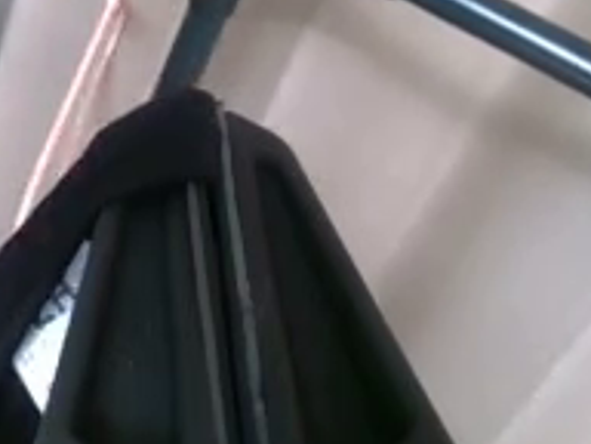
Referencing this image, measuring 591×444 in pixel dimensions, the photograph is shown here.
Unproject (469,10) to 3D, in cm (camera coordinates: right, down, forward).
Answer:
(6.9, -8.6, 42.0)

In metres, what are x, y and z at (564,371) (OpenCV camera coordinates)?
(0.166, 0.094, 0.668)

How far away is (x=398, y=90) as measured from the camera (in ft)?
2.24

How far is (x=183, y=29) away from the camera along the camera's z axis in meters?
0.46

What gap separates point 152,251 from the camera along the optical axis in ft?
0.34

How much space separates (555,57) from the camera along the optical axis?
0.42 meters

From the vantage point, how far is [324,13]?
610mm

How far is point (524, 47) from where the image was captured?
41.9cm

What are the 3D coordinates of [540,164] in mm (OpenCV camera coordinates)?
(152, -36, 664)

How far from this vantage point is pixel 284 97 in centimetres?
63.9

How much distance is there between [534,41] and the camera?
41.8cm

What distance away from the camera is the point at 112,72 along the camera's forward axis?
28.40 inches
